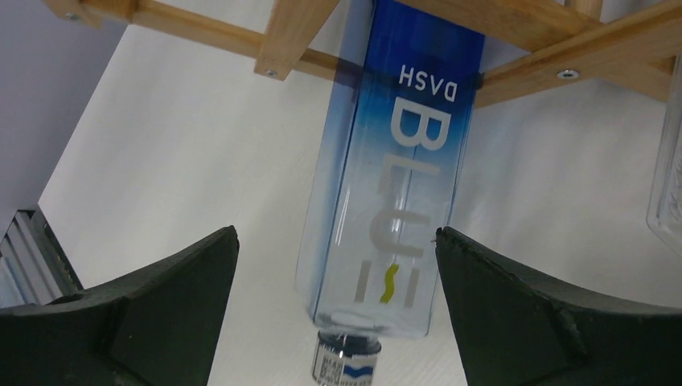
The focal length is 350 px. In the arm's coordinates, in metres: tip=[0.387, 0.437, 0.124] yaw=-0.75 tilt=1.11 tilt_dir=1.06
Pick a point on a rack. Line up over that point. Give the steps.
Rack: pixel (621, 51)
Going straight down, the gripper lands at: (340, 233)
Gap right in the image: about 0.107 m
Gap up in the image: about 0.058 m
Image right, in the arm's axes = (cos(yaw), sin(yaw)) = (cos(-0.75), sin(-0.75)) = (0.732, -0.682)
Image up, in the arm's axes = (-sin(yaw), cos(yaw)) = (0.682, 0.732)
Move = gap right * image right + gap up * image up = 0.107 * (0.732, -0.682) + 0.058 * (0.682, 0.732) = (0.118, -0.031) m
Target = tip + move = (0.387, 0.437) + (0.118, -0.031) = (0.505, 0.406) m
Distance to move = sqrt(0.118^2 + (-0.031)^2) = 0.122 m
Lined up before the move (within 0.02 m)? 0.122 >= 0.02, so no
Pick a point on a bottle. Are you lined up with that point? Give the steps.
Bottle: pixel (401, 102)
Going straight down, the gripper lands at: (340, 233)
Gap right in the image: about 0.029 m
Gap up in the image: about 0.057 m
Image right, in the arm's axes = (cos(yaw), sin(yaw)) = (cos(-0.75), sin(-0.75)) = (0.732, -0.682)
Image up, in the arm's axes = (-sin(yaw), cos(yaw)) = (0.682, 0.732)
Move = gap right * image right + gap up * image up = 0.029 * (0.732, -0.682) + 0.057 * (0.682, 0.732) = (0.060, 0.022) m
Target = tip + move = (0.387, 0.437) + (0.060, 0.022) = (0.447, 0.459) m
Distance to move = sqrt(0.060^2 + 0.022^2) = 0.064 m
Lined up (within 0.02 m)? 0.064 >= 0.02, so no
